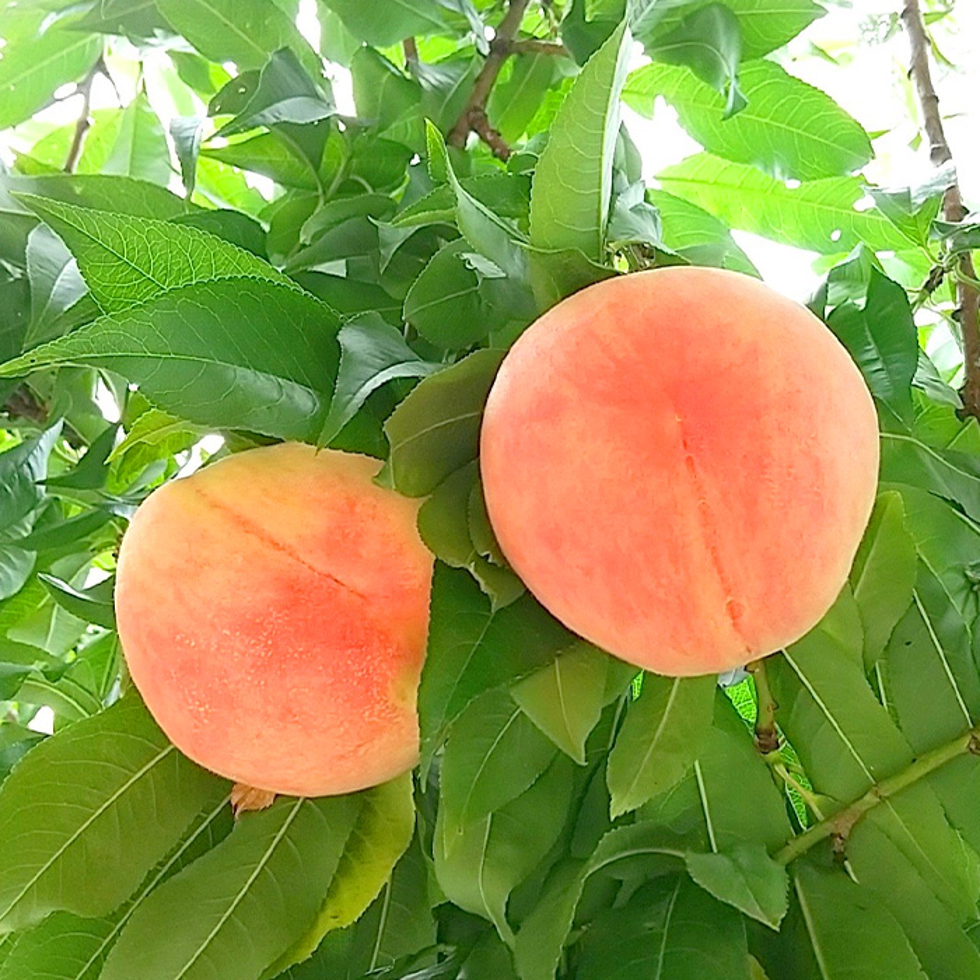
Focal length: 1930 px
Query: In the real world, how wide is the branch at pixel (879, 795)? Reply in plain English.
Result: It's about 0.4 centimetres across.
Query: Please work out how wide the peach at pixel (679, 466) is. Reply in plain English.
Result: It's about 8.0 centimetres across.
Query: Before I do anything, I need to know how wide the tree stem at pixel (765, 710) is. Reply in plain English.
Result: Approximately 0.5 centimetres.
